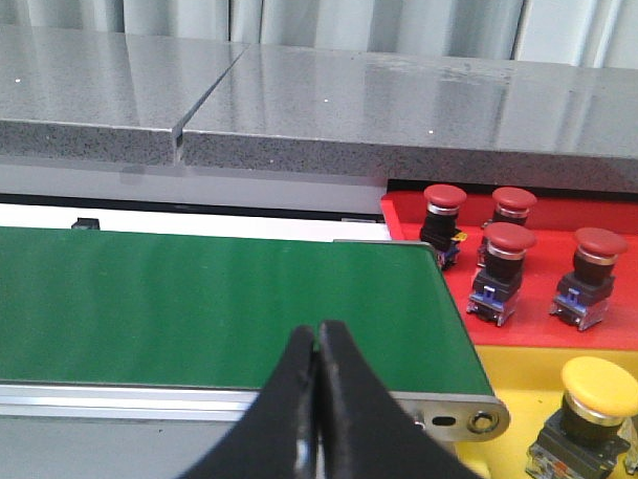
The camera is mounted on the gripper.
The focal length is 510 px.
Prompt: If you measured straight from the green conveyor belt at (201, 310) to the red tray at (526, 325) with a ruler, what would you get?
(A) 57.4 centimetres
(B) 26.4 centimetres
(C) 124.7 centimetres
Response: (B)

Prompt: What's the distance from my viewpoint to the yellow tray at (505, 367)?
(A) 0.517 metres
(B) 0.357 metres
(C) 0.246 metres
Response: (B)

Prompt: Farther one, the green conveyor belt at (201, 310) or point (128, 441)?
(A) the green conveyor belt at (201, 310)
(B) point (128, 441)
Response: (A)

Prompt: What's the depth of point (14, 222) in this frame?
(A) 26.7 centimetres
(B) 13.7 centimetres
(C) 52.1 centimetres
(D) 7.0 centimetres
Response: (C)

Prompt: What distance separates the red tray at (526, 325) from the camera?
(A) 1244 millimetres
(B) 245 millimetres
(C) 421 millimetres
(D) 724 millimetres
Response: (C)

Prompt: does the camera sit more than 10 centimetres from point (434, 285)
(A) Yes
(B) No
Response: (A)

